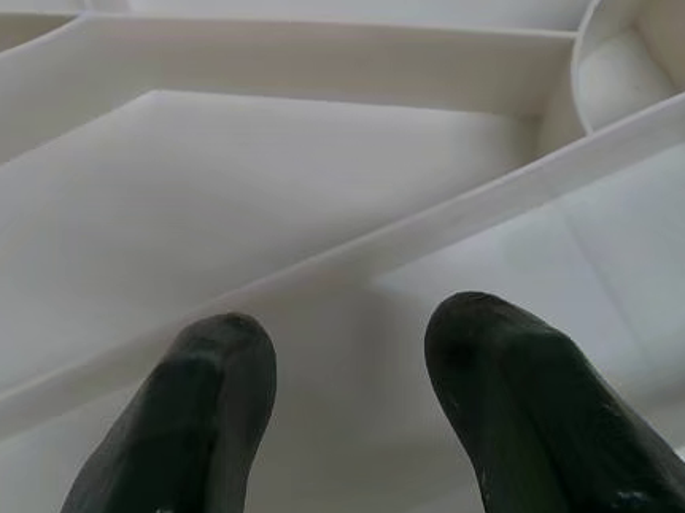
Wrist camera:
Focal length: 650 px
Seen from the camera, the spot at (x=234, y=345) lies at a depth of 8.4 centimeters.
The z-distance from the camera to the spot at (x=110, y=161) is 15.4 centimeters.
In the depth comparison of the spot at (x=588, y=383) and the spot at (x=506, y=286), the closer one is the spot at (x=588, y=383).
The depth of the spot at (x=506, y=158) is 13.8 centimeters.
